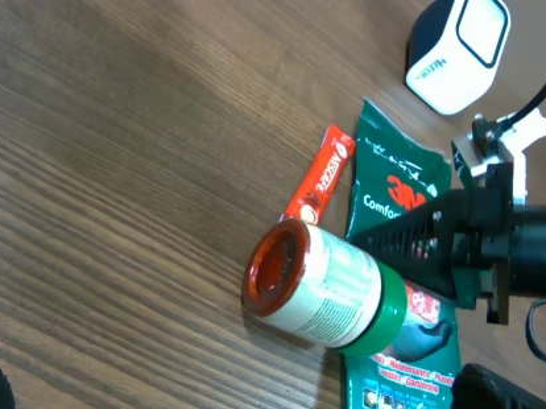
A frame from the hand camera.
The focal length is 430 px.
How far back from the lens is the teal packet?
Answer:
The z-distance from the camera to the teal packet is 318 mm.
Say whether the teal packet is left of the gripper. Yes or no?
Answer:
no
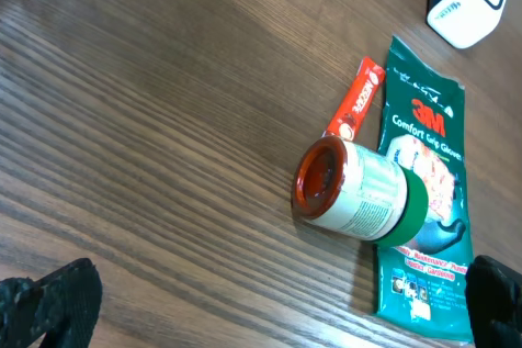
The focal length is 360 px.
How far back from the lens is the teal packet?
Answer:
The z-distance from the camera to the teal packet is 319 mm.
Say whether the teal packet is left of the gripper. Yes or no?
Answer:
no
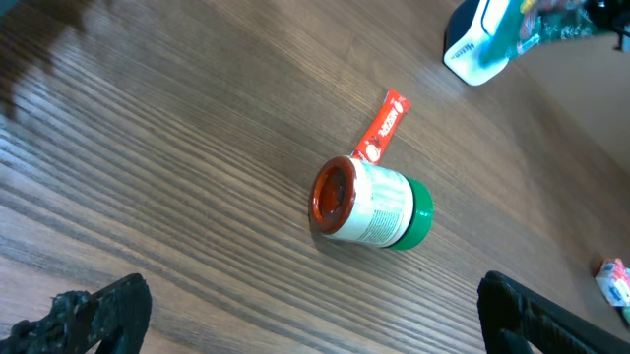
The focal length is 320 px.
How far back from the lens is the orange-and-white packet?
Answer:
The z-distance from the camera to the orange-and-white packet is 323 mm.
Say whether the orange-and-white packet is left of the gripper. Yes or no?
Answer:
no
